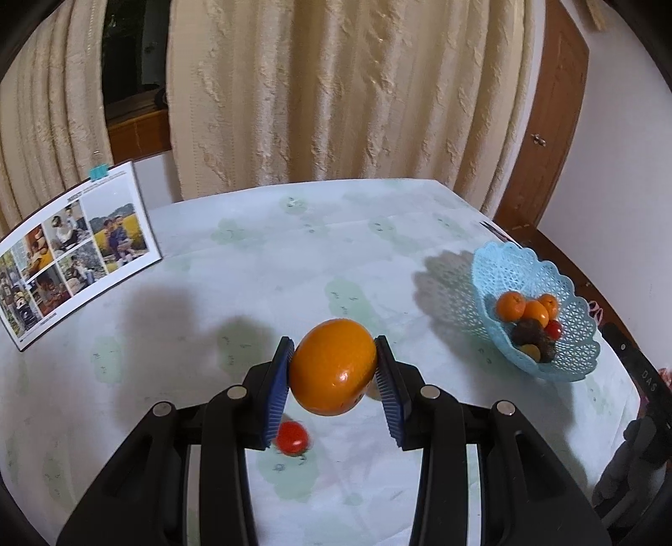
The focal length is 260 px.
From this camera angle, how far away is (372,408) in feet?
0.631

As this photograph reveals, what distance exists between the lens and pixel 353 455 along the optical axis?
162 millimetres

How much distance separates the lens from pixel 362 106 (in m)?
0.561

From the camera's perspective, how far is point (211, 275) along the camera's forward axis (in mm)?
281

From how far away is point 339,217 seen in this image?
1.289ft

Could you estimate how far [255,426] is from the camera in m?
0.063

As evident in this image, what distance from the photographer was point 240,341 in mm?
226

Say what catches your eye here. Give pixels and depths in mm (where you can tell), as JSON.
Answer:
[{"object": "large orange fruit", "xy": [333, 366], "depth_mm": 96}, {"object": "half-hidden small fruit", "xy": [372, 390]}]

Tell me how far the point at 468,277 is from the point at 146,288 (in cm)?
42.0

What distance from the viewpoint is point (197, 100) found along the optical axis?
0.413 m

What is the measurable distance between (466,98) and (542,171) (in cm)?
131.9

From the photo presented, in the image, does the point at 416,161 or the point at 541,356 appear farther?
the point at 416,161

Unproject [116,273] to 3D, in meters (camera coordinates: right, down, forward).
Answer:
(-0.279, -0.005, 0.246)

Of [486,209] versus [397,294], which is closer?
[397,294]

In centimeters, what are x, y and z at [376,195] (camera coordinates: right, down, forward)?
(8.0, -15.4, 46.3)

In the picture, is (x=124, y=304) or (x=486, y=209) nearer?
(x=124, y=304)

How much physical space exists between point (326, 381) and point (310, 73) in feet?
1.996

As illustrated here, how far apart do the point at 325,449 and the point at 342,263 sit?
0.213m
